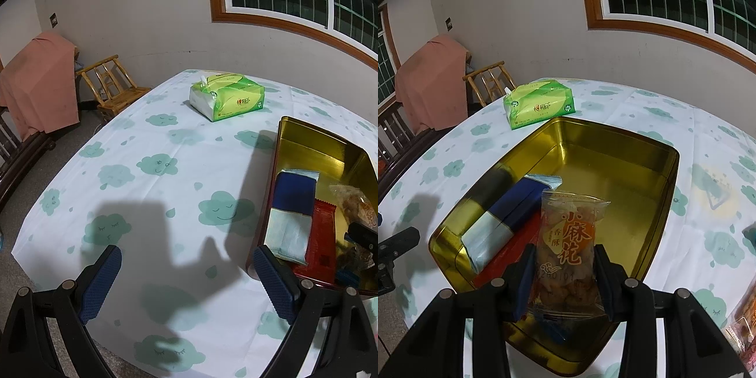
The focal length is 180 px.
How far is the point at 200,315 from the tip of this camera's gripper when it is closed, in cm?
8.0

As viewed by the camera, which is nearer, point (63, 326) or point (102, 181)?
point (63, 326)

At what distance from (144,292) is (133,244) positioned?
2.21 inches

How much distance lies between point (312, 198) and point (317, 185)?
0.069m

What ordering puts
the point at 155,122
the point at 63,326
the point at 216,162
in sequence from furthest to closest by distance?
the point at 155,122 → the point at 216,162 → the point at 63,326

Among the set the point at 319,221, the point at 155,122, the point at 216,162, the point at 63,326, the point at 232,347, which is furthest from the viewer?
the point at 155,122

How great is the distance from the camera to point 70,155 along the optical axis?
1.379 metres

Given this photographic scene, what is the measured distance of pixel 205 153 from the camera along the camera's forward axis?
10.62 inches

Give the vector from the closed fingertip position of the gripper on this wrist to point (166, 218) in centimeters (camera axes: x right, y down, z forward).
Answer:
(-2.4, -0.6, 7.9)

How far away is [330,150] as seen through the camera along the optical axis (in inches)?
9.20

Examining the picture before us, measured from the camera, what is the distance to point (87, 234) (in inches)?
7.93

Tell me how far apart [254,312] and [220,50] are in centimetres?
132.8

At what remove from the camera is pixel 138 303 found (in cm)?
14.9

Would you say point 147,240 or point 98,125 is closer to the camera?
point 147,240

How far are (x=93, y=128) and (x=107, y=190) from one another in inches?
68.56

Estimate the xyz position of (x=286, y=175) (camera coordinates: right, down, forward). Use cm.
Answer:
(12.2, -1.8, 20.1)

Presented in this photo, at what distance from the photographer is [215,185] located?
0.755 ft

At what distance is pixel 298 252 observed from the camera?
0.450 feet

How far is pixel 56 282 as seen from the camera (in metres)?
0.160

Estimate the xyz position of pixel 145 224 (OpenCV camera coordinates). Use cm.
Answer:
(-5.2, 4.2, 20.5)

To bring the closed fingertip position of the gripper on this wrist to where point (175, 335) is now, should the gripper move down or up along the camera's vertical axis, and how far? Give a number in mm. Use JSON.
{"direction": "down", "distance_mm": 97}

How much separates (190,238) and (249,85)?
0.306m

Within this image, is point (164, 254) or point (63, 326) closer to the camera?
point (63, 326)

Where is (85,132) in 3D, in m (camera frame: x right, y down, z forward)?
(-1.079, -0.606, 1.594)

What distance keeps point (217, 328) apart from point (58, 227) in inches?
9.77

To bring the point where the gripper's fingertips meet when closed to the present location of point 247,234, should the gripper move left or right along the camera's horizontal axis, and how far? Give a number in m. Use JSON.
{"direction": "right", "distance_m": 0.066}

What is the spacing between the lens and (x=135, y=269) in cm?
17.2
